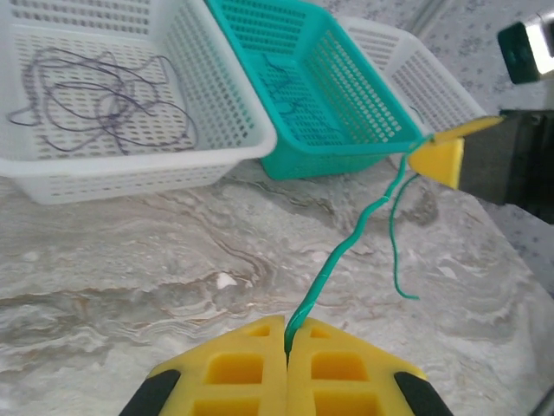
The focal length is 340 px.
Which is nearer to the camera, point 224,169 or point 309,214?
point 224,169

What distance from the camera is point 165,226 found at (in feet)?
1.218

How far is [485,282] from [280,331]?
0.589 meters

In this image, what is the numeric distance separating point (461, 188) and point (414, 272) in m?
0.295

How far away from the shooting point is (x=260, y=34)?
609 mm

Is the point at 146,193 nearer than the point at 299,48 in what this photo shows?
Yes

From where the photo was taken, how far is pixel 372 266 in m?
0.468

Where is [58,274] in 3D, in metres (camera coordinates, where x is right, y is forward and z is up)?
(-0.199, 0.301, -0.059)

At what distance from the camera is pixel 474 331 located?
481mm

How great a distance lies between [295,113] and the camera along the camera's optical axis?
58.7 cm

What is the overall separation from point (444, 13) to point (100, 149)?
30.78 inches

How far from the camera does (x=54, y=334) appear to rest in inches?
10.84

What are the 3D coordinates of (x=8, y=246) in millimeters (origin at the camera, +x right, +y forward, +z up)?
(-241, 296, -33)

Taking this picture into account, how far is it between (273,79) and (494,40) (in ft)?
1.551

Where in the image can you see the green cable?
[342, 252]

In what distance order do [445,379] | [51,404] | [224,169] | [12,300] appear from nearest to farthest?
1. [51,404]
2. [12,300]
3. [224,169]
4. [445,379]

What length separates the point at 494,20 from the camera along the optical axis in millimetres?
685

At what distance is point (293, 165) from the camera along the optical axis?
0.432m

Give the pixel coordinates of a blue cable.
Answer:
(293, 100)
